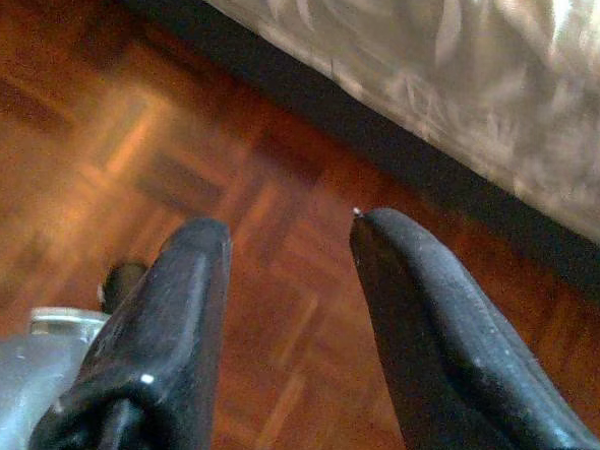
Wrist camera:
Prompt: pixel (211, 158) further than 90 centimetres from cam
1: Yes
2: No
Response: 2: No

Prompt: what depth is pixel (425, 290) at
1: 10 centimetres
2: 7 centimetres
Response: 2: 7 centimetres

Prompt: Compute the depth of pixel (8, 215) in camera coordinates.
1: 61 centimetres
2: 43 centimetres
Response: 1: 61 centimetres

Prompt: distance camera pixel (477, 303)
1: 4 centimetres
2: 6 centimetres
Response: 2: 6 centimetres

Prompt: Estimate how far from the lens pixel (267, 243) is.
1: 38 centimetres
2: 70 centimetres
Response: 2: 70 centimetres

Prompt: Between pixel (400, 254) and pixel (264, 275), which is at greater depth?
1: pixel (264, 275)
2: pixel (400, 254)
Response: 1: pixel (264, 275)

